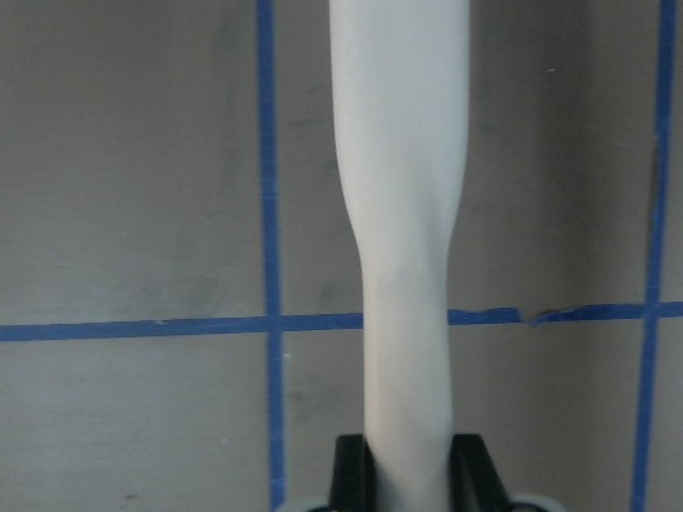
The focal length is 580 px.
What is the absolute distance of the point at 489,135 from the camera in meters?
0.341

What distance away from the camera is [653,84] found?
337mm

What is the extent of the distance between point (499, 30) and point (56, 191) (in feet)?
0.897

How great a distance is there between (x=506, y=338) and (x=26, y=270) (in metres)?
0.293

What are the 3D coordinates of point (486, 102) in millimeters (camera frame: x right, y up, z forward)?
(85, 90, 338)

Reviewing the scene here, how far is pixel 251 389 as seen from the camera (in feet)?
1.183

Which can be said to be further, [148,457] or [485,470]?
[148,457]

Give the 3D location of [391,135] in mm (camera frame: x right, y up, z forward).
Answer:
(14, 34, 162)

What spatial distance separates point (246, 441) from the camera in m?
0.365

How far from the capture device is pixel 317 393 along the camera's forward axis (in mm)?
361

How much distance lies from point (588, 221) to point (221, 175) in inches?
8.77

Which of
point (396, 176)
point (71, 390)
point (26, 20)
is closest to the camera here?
point (396, 176)

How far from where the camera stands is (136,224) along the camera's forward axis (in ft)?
1.138

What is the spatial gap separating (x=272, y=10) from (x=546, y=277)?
0.226 meters

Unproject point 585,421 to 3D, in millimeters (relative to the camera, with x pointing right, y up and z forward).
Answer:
(157, -107, 365)

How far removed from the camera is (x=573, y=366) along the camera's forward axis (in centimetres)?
36.0

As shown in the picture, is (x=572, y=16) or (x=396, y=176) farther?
(x=572, y=16)

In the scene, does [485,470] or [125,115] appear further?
[125,115]

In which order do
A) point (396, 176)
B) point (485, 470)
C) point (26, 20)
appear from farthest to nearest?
point (26, 20), point (396, 176), point (485, 470)

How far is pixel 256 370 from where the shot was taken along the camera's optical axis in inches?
14.14

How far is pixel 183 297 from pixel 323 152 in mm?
121

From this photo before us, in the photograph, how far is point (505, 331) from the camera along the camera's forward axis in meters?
0.357

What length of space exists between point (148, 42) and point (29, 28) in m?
0.067
